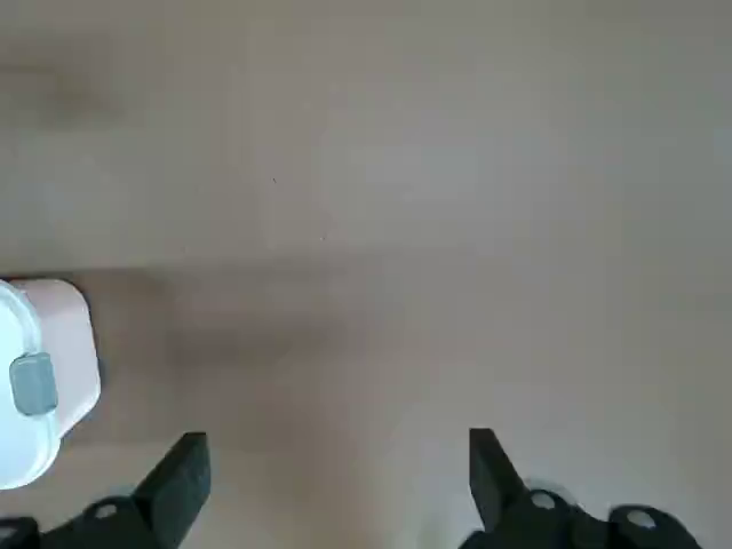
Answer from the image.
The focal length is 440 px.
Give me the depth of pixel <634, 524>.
8.6 centimetres
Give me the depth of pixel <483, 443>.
12.6 centimetres
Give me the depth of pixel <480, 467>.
11.7 centimetres
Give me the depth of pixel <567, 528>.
8.7 centimetres
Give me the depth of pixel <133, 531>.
8.7 centimetres
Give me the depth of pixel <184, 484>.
12.3 centimetres
